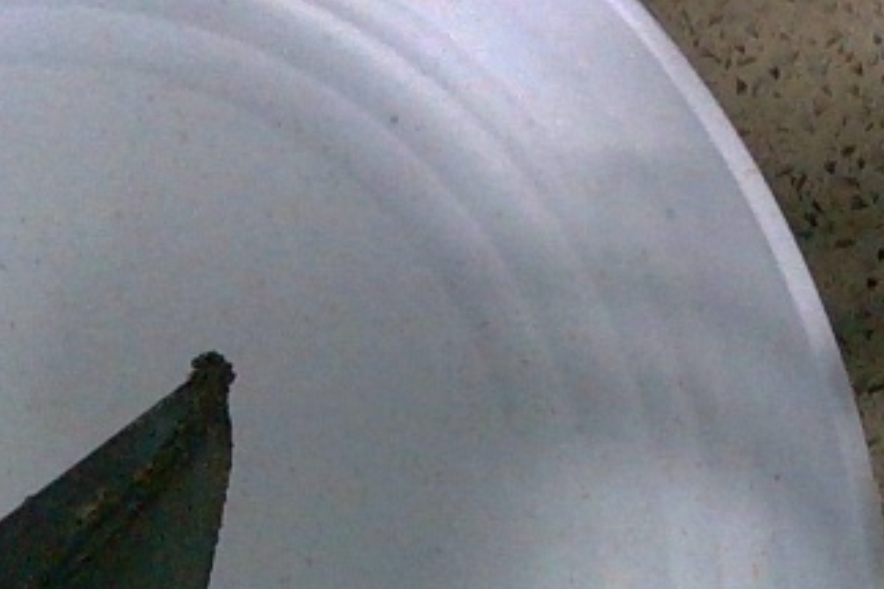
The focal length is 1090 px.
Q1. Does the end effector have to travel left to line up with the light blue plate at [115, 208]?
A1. Yep.

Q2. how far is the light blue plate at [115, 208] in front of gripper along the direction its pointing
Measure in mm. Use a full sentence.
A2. For the fingertips to be even with the light blue plate at [115, 208], the arm must advance 43mm.

